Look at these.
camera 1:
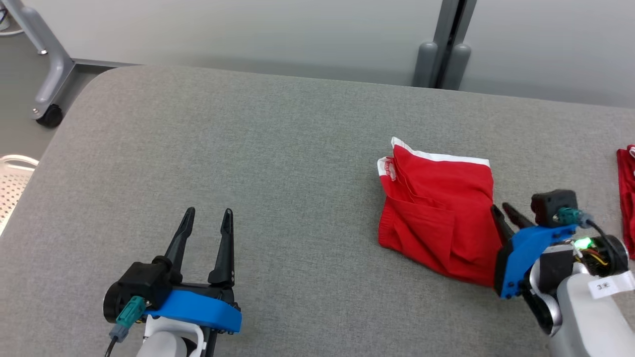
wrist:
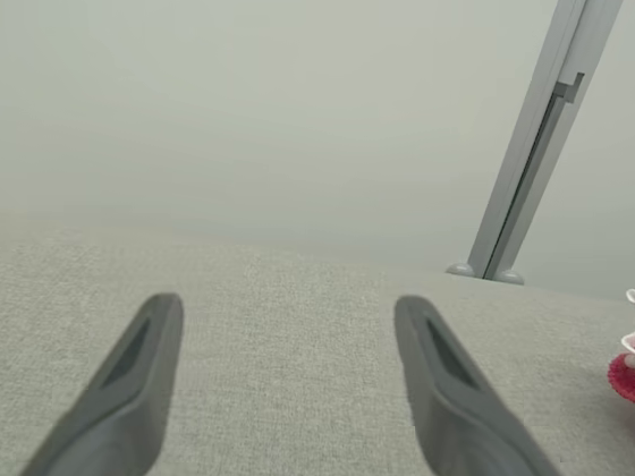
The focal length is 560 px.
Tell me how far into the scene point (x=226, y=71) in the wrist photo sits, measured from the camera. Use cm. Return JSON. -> {"estimate_cm": 65.8}
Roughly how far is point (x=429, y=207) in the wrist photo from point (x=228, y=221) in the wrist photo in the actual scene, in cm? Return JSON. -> {"estimate_cm": 26.3}
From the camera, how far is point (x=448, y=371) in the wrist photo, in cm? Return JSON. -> {"estimate_cm": 8.3}
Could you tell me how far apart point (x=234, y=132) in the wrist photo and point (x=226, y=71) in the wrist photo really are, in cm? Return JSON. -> {"estimate_cm": 7.3}
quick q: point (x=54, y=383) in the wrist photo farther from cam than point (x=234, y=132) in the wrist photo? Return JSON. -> {"estimate": false}
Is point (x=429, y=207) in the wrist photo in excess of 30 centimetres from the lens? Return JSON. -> {"estimate": true}
